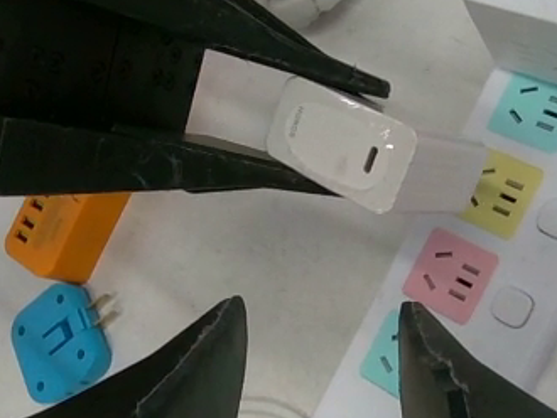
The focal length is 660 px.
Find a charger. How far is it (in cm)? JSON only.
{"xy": [365, 154], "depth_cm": 20.2}
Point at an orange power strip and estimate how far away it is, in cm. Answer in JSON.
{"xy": [61, 233], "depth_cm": 39.5}
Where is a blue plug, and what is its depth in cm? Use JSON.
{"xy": [61, 344], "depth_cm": 39.8}
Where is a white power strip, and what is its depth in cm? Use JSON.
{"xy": [503, 268], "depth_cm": 28.5}
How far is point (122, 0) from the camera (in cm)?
18.5
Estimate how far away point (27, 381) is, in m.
0.402
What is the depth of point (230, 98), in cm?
40.2
